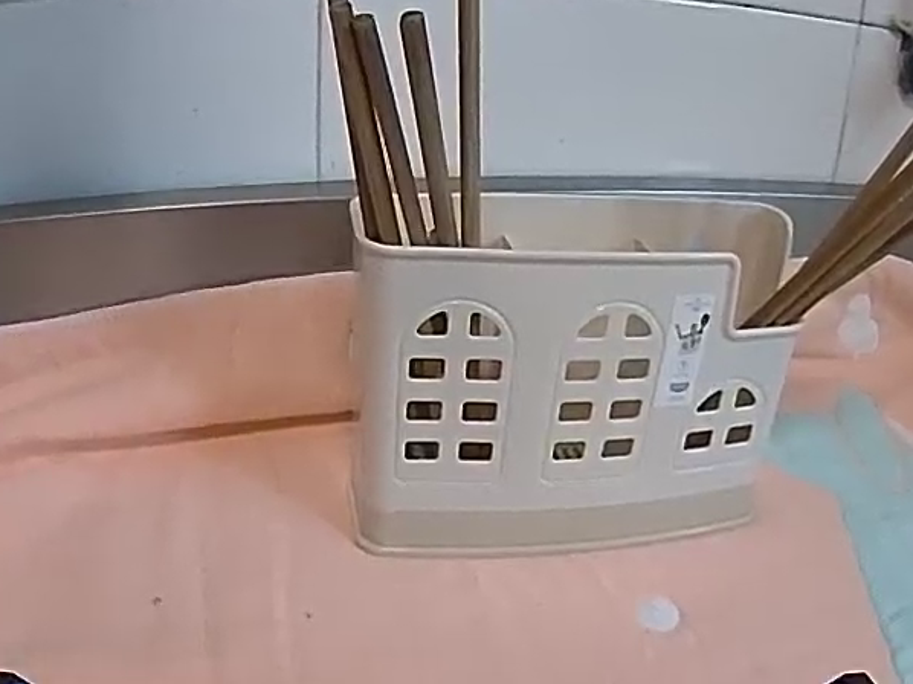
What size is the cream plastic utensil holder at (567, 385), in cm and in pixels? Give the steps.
Physical size ≈ 15.6 cm
Opposite edges: (574, 196), (574, 548)
Size in pixels = 548 - 196 = 352 px
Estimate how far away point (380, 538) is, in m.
0.407
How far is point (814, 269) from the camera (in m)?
0.357
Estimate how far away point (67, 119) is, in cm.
43.5
